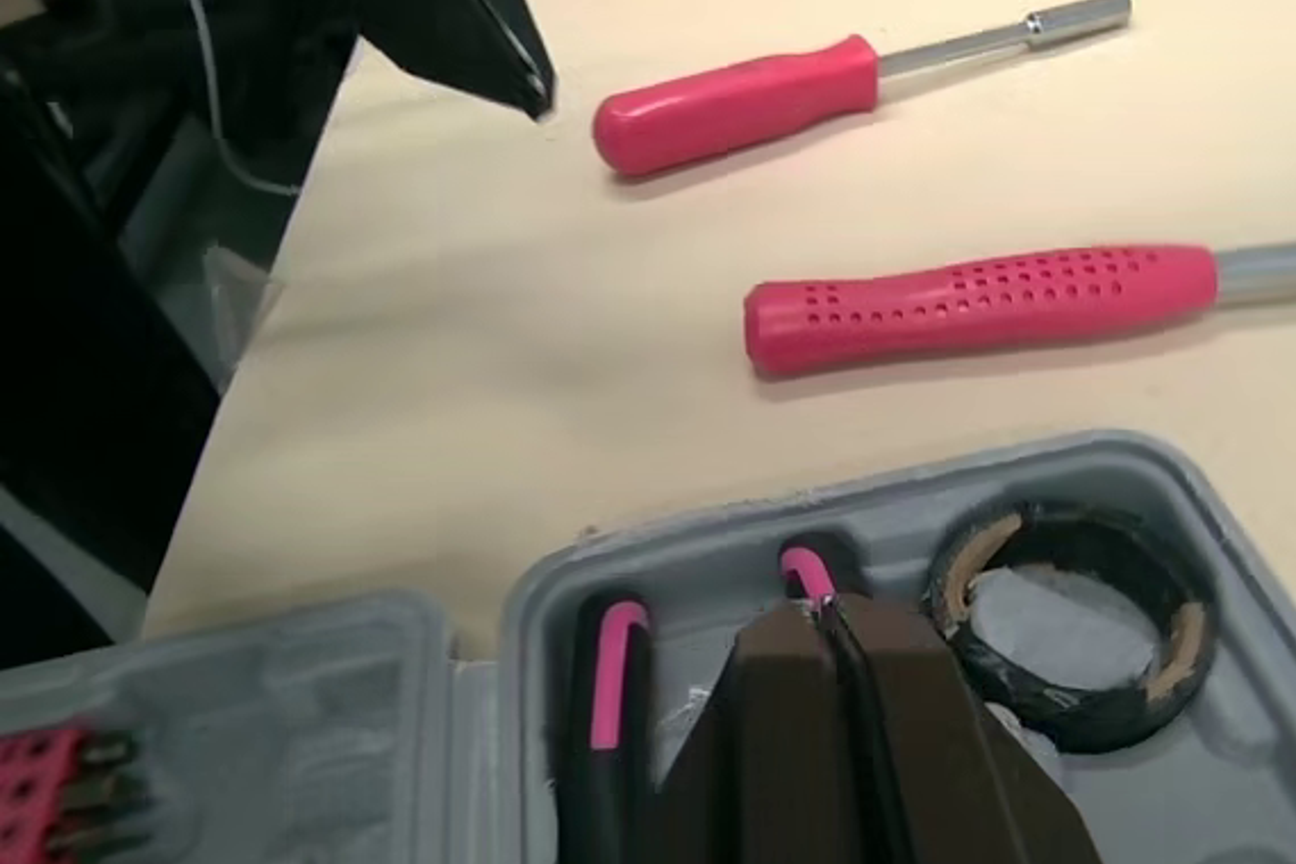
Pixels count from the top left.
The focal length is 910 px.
I'm wondering whether the black tape roll near (1099, 544) is less wide than 20 mm. Answer yes or no. Answer: No
